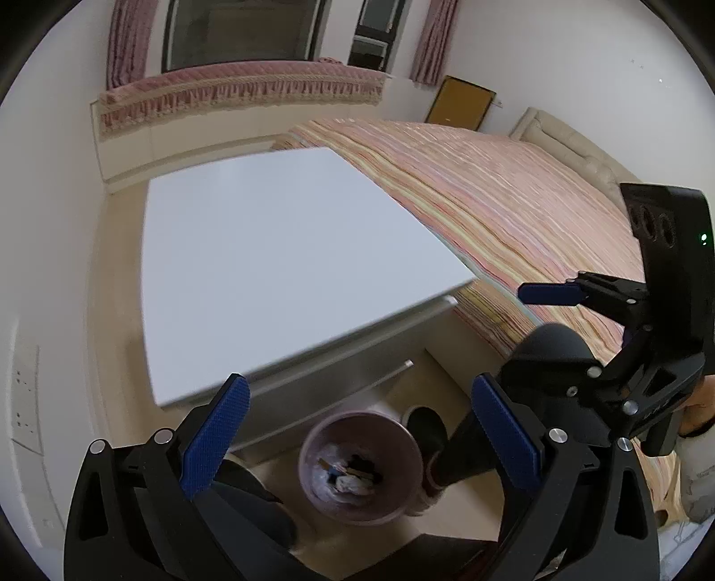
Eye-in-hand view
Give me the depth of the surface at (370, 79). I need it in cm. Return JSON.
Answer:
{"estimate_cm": 147.5}
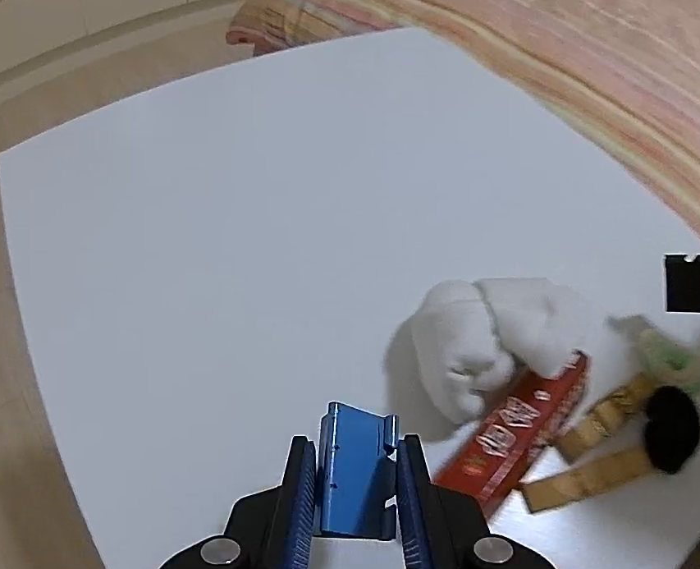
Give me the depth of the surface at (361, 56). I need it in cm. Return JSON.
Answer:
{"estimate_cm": 35.0}
